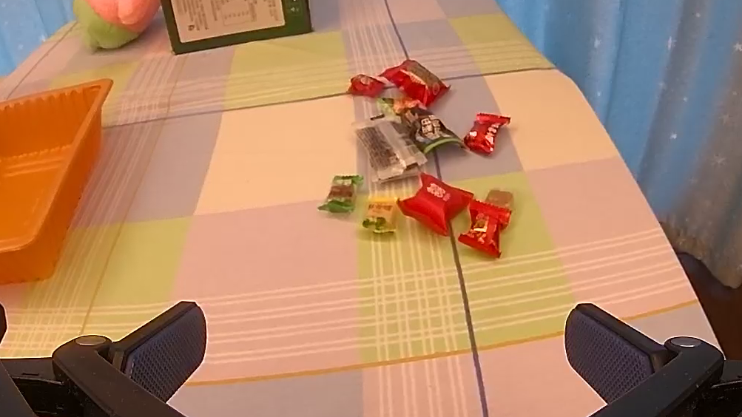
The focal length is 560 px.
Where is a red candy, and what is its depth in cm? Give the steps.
Location: (438, 202)
Edges: (422, 223), (445, 183)
Span in pixels = √((445 - 422)² + (223 - 183)²) = 46 px
Real span ≈ 3.7 cm
Distance from the camera = focal length × real span / span in pixels = 560 × 3.7 / 46 = 45.0 cm
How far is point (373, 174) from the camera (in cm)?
50.3
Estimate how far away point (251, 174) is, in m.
0.517
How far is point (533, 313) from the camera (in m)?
0.367
